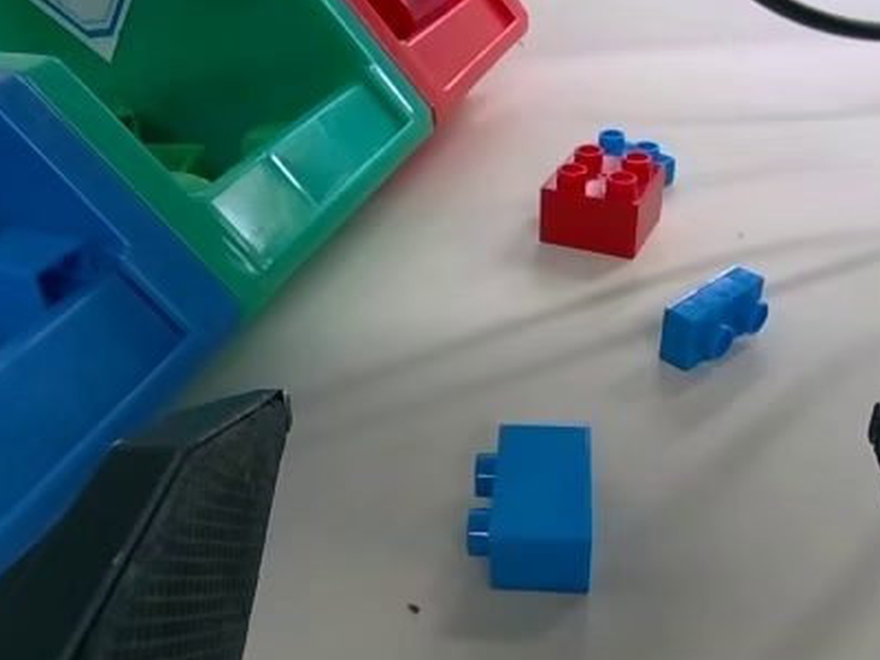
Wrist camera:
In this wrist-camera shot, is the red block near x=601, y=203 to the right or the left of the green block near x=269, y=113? Right.
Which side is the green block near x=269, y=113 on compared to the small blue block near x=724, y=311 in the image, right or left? Left.
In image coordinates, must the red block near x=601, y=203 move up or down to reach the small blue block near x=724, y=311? Down.
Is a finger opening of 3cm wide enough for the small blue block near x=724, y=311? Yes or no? Yes.
